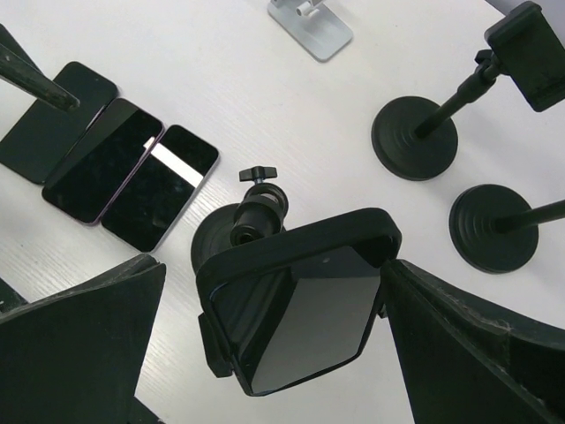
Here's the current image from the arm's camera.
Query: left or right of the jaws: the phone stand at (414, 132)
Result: right
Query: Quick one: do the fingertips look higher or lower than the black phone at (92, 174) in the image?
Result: lower
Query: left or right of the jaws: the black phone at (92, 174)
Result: left
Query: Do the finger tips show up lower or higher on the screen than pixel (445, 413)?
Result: higher
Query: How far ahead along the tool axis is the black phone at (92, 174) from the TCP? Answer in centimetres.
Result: 22.2 cm
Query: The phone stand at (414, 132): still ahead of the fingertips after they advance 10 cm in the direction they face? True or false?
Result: true
